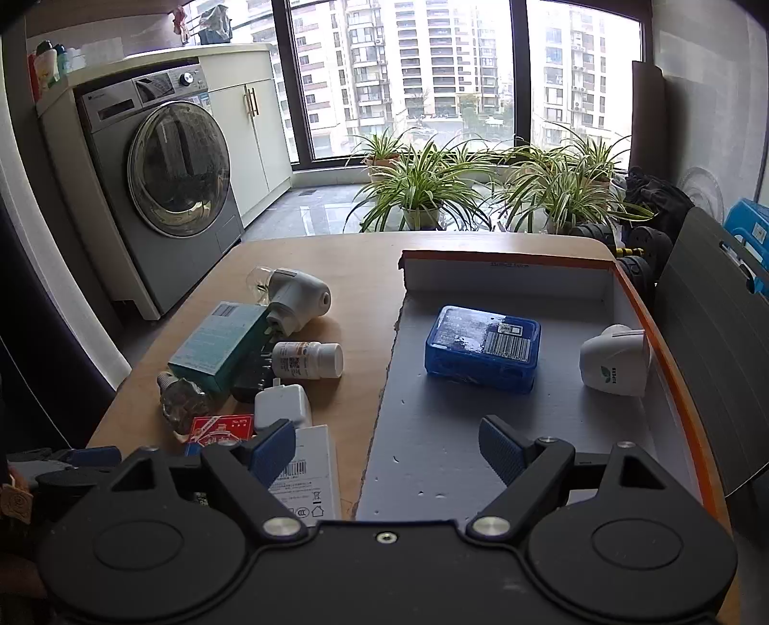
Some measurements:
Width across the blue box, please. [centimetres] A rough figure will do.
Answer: 8
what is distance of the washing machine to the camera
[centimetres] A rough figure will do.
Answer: 88
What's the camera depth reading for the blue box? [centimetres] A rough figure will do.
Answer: 26
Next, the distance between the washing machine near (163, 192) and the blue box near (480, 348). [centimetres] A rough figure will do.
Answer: 109
